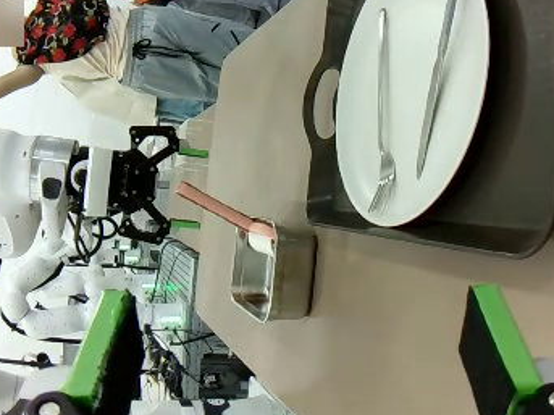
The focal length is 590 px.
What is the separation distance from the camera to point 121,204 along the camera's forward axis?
27.78 inches

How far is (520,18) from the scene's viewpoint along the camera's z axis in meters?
0.382

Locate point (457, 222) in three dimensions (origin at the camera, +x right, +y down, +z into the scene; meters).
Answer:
(0.141, 0.013, 0.446)

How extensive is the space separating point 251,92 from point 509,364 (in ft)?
3.262

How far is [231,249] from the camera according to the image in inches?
42.49

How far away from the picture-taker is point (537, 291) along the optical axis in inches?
14.03

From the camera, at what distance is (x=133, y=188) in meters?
0.709

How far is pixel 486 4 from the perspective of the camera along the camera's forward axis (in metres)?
0.420

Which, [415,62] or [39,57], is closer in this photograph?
[415,62]

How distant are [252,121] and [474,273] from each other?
67.7 cm

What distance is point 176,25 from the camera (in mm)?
1980

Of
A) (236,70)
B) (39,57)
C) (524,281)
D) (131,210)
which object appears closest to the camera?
(524,281)

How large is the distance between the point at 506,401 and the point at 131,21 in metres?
2.057

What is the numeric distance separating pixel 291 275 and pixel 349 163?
163 mm

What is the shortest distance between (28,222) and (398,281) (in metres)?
0.465

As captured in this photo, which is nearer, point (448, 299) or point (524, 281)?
point (524, 281)

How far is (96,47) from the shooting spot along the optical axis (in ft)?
6.397

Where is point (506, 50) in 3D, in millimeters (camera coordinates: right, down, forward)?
(169, -114, 399)

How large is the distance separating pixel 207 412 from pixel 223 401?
54 mm

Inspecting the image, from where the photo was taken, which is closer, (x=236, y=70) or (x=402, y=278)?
(x=402, y=278)

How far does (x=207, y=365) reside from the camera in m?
2.294

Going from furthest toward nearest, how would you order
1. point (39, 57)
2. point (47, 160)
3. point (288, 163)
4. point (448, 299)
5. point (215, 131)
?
point (39, 57) → point (215, 131) → point (288, 163) → point (47, 160) → point (448, 299)

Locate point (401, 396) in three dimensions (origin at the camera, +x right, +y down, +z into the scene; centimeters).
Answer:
(10.8, 17.0, 49.8)
